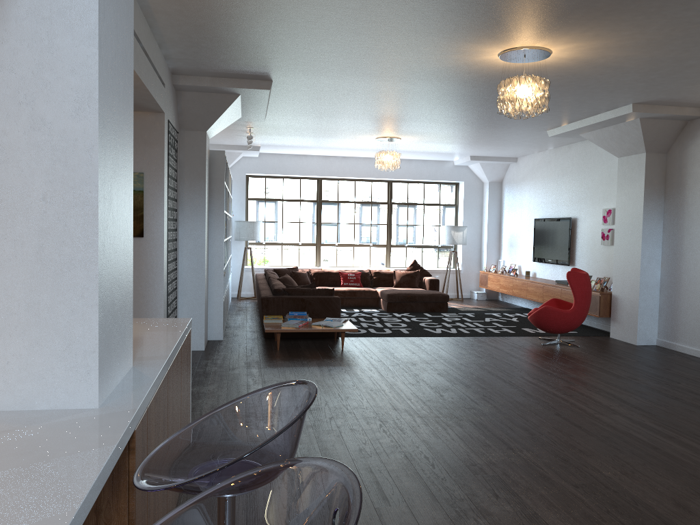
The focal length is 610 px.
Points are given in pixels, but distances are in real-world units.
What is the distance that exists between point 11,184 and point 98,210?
0.86ft

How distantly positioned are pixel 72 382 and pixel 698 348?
751cm

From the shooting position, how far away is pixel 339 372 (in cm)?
614

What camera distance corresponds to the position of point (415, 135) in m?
9.79

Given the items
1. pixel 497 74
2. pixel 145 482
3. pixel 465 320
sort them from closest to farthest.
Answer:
pixel 145 482 < pixel 497 74 < pixel 465 320

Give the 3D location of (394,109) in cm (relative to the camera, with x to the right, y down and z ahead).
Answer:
(56, -195, 773)

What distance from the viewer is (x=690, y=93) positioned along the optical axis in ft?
21.4

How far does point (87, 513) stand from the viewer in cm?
132

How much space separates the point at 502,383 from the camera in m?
5.84

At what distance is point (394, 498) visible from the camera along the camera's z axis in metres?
3.28

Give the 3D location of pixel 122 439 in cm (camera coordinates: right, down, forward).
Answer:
(-64, 50, 170)

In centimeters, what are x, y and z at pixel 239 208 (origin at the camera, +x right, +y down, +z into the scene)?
(-227, -110, 1247)

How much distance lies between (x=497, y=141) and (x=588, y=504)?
785 centimetres

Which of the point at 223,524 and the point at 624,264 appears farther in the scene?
the point at 624,264

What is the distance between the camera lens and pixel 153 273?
573 centimetres

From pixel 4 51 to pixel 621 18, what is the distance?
158 inches

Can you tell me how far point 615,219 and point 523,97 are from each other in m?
4.27

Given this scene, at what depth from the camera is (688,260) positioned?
755 cm

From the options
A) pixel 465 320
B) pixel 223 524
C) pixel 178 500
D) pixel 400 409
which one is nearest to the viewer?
pixel 223 524

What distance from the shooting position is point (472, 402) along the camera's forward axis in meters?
5.18

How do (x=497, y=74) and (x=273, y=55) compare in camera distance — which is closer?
(x=273, y=55)

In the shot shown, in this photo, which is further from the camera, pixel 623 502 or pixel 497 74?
pixel 497 74

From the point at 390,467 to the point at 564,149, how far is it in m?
8.32
